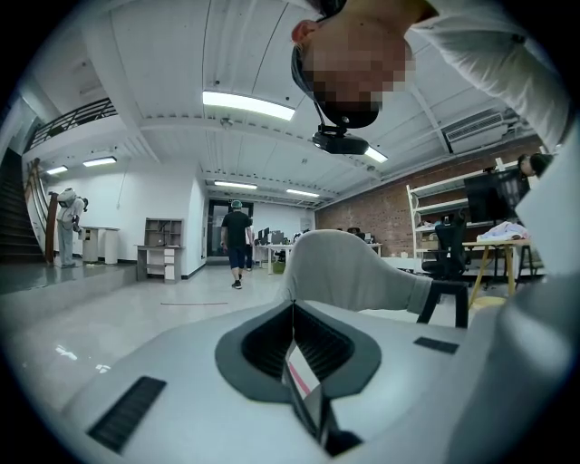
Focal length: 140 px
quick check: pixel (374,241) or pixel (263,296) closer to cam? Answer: pixel (263,296)
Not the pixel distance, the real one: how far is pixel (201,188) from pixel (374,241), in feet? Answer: approximately 18.6 ft
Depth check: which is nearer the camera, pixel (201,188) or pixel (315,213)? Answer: pixel (201,188)
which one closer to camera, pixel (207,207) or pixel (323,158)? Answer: pixel (323,158)
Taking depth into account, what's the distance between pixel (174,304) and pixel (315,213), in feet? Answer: approximately 20.2 ft
